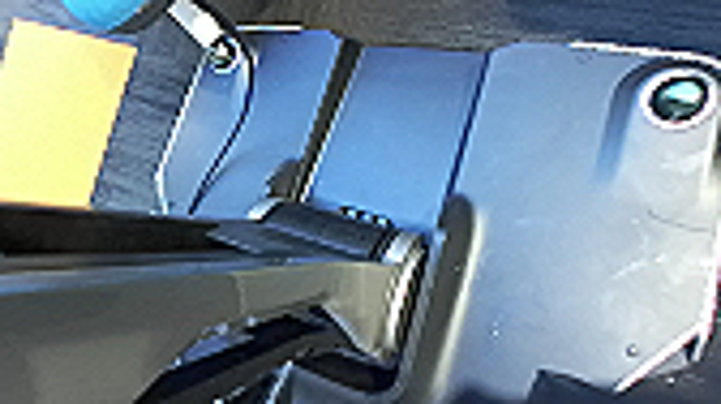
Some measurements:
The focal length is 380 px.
Operator: Do you think point [414, 268] or point [173, 272] is closer to the camera?
A: point [173, 272]
B: point [414, 268]
Robot: A
Operator: I'm trying to tell which is farther from the camera, point [362, 66] or point [289, 285].
A: point [289, 285]
B: point [362, 66]
Robot: B
Operator: distance camera point [654, 229]
A: 62 centimeters
B: 34 centimeters
Robot: B
Operator: how far away is point [173, 272] from point [362, 161]
A: 37 centimeters
B: 134 centimeters
C: 258 centimeters
D: 70 centimeters
Robot: A
Operator: Can you tell how far point [362, 161] is from the camera?
A: 89 centimeters
B: 48 centimeters
C: 301 centimeters
D: 164 centimeters
Robot: B
